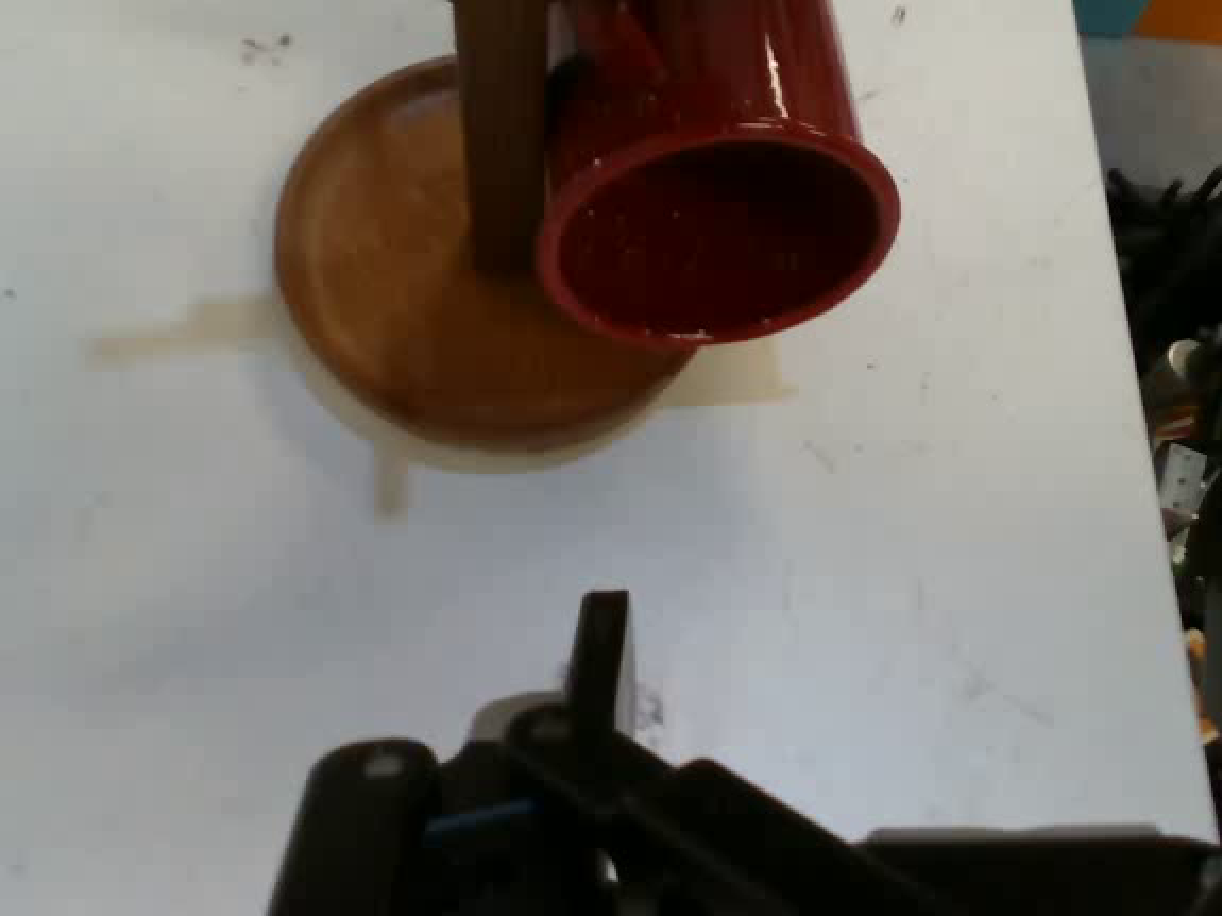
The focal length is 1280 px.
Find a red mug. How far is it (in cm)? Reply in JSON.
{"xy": [719, 209], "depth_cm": 40.4}
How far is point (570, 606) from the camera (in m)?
0.396
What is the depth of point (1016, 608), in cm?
40.7
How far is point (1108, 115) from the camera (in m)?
1.210
